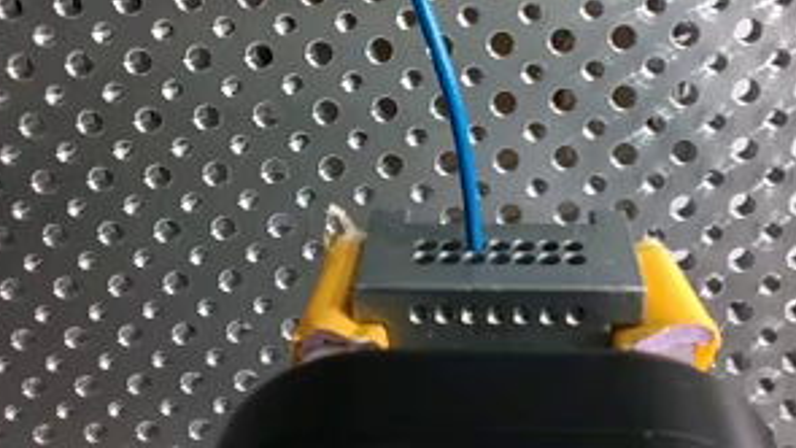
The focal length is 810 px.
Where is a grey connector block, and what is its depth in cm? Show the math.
Pixel: (543, 292)
Edge pixels: (357, 279), (640, 282)
Size in the image = √((640 − 357)² + (282 − 279)²) = 283 px
Actual size ≈ 4.4 cm
Distance = focal length × actual size / size in the image = 810 × 4.4 / 283 = 12.6 cm
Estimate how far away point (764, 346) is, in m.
0.29
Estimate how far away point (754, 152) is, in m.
0.28
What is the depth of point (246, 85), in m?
0.27
